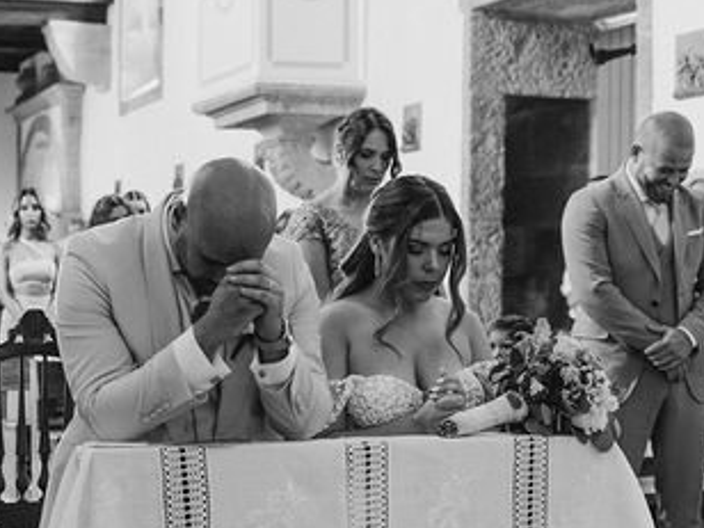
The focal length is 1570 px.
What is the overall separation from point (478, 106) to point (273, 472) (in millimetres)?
6469

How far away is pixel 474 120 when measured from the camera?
899 cm

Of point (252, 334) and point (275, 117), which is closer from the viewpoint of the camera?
point (252, 334)

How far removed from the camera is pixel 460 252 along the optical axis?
3361mm

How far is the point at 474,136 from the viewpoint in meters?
8.98

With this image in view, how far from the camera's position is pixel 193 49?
43.0 feet

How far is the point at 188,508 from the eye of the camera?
2.65 meters

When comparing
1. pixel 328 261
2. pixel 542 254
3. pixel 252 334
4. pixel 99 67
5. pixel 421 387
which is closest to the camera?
pixel 252 334

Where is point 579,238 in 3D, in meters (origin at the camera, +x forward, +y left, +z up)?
(4.86, -0.69, 0.07)

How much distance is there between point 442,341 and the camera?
3.43 metres

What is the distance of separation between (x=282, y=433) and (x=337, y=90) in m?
7.39

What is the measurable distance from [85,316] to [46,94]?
14227mm

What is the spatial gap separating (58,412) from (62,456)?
5344 millimetres

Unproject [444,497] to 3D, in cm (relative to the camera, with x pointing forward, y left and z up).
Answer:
(291, -17, -43)

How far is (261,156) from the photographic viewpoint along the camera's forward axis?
33.9 ft

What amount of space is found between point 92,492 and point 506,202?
6.75 metres

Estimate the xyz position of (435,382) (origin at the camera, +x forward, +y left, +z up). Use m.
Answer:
(3.31, -0.17, -0.25)

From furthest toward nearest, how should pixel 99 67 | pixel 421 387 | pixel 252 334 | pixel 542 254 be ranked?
pixel 99 67, pixel 542 254, pixel 421 387, pixel 252 334

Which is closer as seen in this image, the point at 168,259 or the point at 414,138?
the point at 168,259

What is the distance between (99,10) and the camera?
15337 millimetres

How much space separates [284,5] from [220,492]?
7578mm

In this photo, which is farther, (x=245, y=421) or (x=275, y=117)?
(x=275, y=117)

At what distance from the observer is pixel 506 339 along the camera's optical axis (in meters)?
3.29
